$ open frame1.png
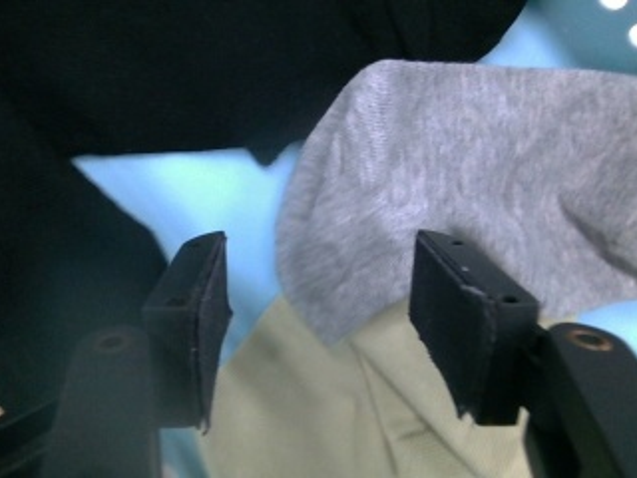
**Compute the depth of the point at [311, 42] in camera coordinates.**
0.133 metres.

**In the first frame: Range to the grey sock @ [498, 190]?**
0.137 metres.

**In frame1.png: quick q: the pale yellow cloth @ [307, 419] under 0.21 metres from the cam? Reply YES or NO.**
YES.

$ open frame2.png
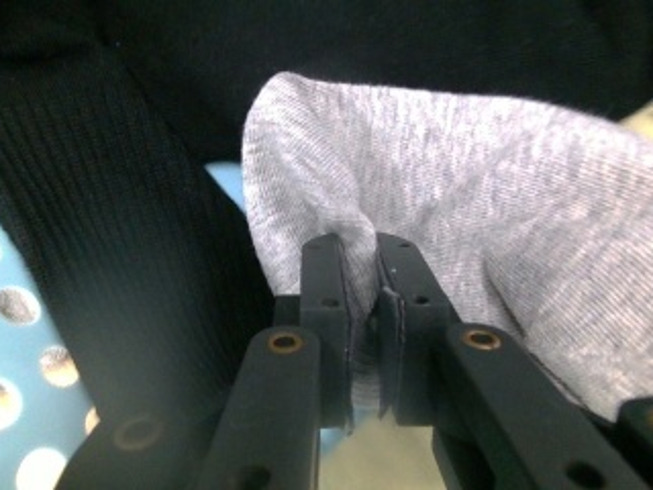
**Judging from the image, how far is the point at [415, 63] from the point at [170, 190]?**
0.073 metres.

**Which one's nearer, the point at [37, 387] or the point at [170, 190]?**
The point at [37, 387].

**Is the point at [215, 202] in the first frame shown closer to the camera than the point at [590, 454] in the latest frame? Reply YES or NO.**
NO.

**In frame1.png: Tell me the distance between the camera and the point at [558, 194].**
0.140 metres.

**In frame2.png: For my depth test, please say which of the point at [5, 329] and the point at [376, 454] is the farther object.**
The point at [376, 454].

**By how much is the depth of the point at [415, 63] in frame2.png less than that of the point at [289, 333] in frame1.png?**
0.034 metres.

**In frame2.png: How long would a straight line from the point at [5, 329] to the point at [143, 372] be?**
0.029 metres.

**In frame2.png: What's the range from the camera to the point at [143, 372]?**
0.100 metres.

